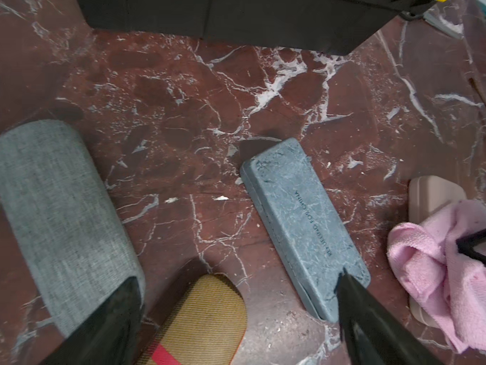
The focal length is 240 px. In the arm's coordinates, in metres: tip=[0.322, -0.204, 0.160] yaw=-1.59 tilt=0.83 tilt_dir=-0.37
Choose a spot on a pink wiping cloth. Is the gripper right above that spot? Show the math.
Pink wiping cloth: at (460, 292)
Going straight down, the gripper lands at: (184, 251)
Gap right in the picture ≈ 0.266 m
Gap up in the picture ≈ -0.040 m
Picture right, in the arm's axes = (cos(yaw), sin(yaw)) = (cos(-1.59), sin(-1.59)) = (-0.019, -1.000)
Picture up, in the arm's axes = (-sin(yaw), cos(yaw)) = (1.000, -0.019)
Move = gap right · picture right + gap up · picture up = 0.266 · (-0.019, -1.000) + (-0.040) · (1.000, -0.019) = (-0.045, -0.265) m
Target = tip + move = (0.322, -0.204) + (-0.045, -0.265) = (0.277, -0.469) m
Distance to move = √((-0.045)² + (-0.265)²) = 0.269 m
Lined up (within 0.02 m)? 0.269 ≥ 0.02, so no
